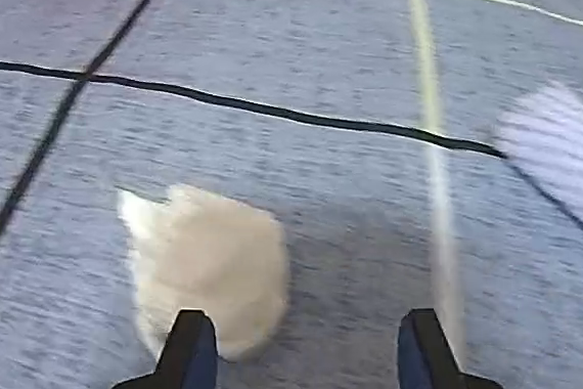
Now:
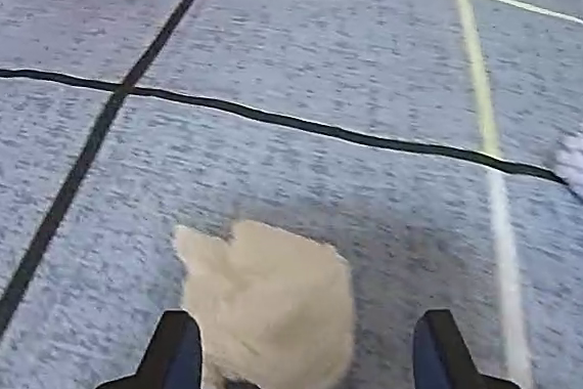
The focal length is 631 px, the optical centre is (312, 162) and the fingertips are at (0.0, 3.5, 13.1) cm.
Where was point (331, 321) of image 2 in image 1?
[267, 282]
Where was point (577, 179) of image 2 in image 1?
[515, 153]
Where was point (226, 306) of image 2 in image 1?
[166, 266]
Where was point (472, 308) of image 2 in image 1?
[407, 272]
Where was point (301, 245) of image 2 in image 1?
[240, 212]
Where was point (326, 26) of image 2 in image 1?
[280, 16]
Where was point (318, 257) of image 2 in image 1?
[256, 223]
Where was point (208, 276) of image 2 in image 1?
[152, 241]
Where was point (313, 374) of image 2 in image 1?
[246, 328]
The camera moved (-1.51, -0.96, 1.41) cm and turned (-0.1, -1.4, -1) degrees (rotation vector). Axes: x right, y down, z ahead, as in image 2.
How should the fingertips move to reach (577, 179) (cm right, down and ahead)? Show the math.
Same point in image 1: (515, 153)
Lens distortion: too large to triangulate
Depth ≈ 23.0 cm
Right of the camera ≈ 10.3 cm
Down from the camera ≈ 0.7 cm
Offset = (right, down, depth) - fingertips = (10.3, 0.7, 23.0) - (0.0, 3.5, 13.1) = (10.3, -2.8, 9.9) cm
Between the fingers? no
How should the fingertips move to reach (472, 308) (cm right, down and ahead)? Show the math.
Same point in image 1: (407, 272)
Lens distortion: too large to triangulate
Depth ≈ 19.2 cm
Right of the camera ≈ 5.1 cm
Down from the camera ≈ 4.6 cm
Offset = (right, down, depth) - fingertips = (5.1, 4.6, 19.2) - (0.0, 3.5, 13.1) = (5.1, 1.1, 6.1) cm
Between the fingers? no
